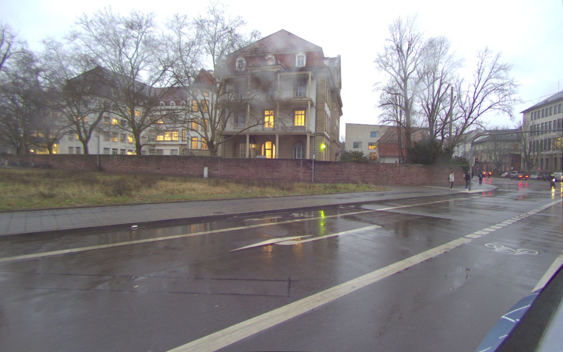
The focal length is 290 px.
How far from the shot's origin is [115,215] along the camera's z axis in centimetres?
834

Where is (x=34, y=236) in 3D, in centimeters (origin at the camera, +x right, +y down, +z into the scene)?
(-539, 136, 644)

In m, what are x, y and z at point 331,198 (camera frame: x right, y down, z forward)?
(2.75, 1.28, 14.97)

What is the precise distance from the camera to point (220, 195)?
1330 cm

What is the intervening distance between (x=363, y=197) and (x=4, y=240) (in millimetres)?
14357

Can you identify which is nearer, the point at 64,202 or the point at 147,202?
the point at 64,202

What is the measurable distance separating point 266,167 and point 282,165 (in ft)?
5.67

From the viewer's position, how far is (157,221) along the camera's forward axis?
816cm

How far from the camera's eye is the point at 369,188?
21221 mm

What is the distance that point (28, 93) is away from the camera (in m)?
36.6

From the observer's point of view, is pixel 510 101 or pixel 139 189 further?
pixel 510 101

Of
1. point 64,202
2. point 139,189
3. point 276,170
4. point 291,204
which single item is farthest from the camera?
point 276,170

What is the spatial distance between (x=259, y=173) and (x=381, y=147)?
45149 millimetres

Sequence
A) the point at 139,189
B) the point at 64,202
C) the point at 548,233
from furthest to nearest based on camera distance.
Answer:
the point at 139,189
the point at 64,202
the point at 548,233

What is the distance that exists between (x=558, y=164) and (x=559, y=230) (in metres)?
90.3

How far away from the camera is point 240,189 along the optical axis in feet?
50.6

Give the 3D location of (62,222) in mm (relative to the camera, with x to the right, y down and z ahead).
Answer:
(-5444, 1218, 7369)

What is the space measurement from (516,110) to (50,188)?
1577 inches

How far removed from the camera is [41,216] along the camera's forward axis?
779cm

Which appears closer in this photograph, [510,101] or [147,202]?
[147,202]

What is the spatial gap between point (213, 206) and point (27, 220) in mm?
5208

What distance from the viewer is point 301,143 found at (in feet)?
142

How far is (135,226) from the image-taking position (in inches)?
302
